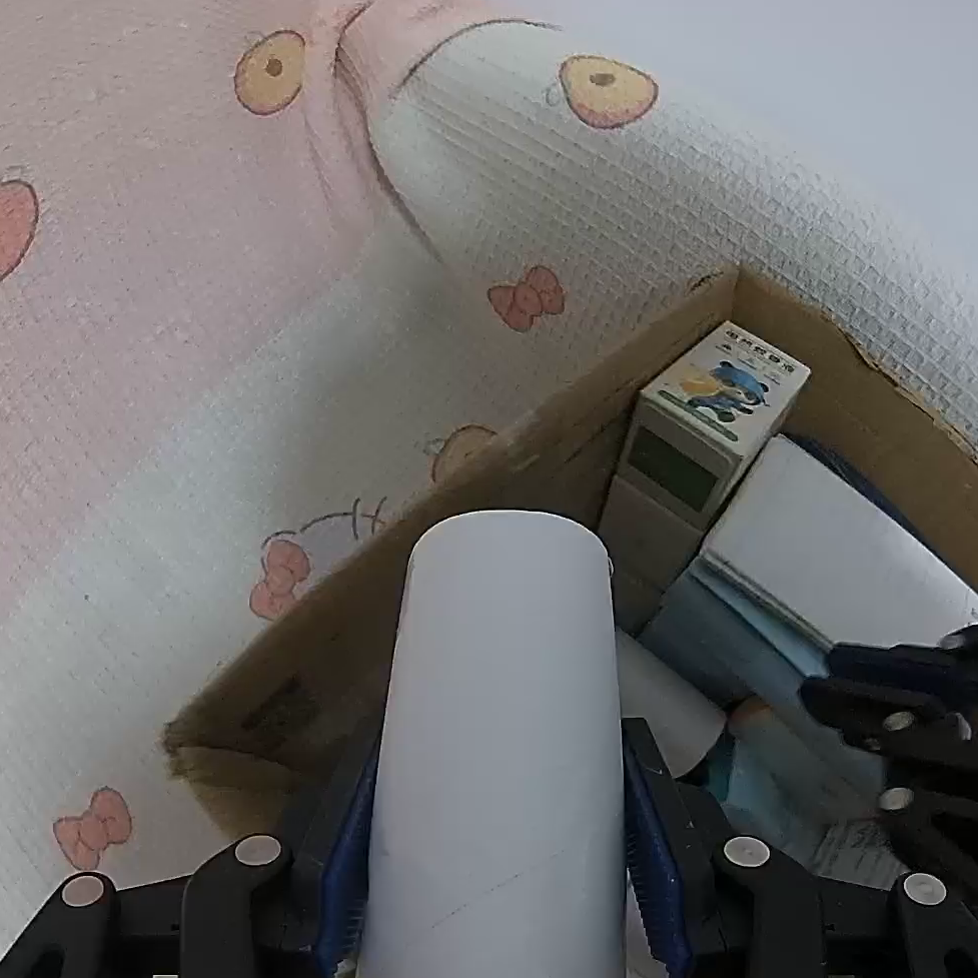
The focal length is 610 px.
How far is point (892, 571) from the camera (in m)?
0.215
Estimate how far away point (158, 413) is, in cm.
34.1
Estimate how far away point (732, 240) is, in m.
0.244
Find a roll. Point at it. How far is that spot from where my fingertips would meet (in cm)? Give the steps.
Where the fingertips would meet: pixel (511, 737), depth ≈ 13.1 cm
Roll: pixel (493, 929), depth ≈ 7.9 cm
Ahead = object depth - fingertip depth = 7.9 - 13.1 = -5.2 cm
Right of the fingertips ≈ -0.3 cm
Down from the fingertips ≈ 1.7 cm
Distance = √(ahead² + right² + down²) = √((-5.2)² + (-0.3)² + 1.7²) = 5.5 cm
